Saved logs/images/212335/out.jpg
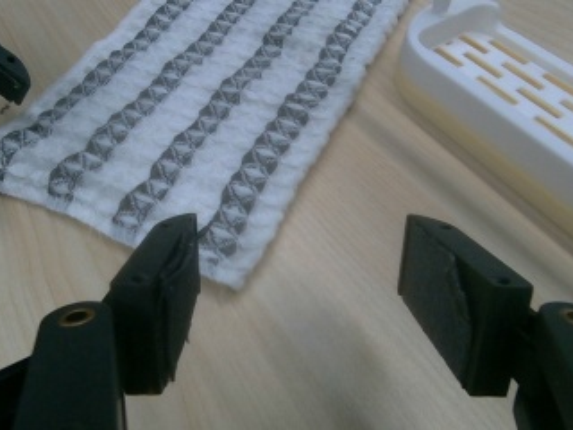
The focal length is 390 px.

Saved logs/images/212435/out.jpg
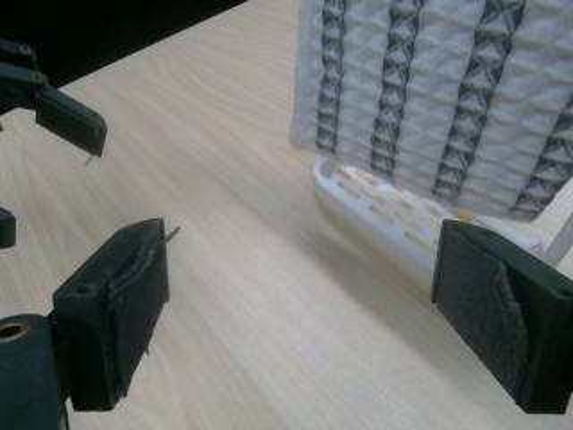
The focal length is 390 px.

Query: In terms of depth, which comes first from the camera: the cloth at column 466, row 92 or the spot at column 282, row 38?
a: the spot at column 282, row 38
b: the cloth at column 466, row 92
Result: b
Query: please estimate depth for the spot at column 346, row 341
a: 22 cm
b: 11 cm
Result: a
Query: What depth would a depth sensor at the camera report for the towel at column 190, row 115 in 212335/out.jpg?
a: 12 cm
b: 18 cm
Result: b
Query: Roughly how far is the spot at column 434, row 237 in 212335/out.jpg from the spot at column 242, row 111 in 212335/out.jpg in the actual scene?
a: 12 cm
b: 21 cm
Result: a
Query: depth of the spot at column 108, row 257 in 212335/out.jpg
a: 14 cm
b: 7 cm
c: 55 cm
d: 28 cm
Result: a
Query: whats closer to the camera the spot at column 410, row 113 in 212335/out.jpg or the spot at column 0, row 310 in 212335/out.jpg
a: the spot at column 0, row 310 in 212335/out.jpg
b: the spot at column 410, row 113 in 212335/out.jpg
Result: a
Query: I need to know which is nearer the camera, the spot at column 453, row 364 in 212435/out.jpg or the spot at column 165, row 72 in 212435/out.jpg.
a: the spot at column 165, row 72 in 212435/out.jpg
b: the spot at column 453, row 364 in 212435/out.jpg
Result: b
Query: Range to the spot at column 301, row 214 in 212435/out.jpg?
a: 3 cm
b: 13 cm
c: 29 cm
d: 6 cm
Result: c
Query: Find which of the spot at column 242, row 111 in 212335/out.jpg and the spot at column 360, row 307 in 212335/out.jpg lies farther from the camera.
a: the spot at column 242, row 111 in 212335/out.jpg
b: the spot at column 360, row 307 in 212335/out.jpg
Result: a
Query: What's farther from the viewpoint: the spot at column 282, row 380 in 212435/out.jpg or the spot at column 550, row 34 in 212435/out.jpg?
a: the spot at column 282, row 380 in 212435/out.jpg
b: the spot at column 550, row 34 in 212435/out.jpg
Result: a
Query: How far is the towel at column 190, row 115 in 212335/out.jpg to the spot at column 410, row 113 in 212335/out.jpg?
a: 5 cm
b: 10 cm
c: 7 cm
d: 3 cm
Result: b
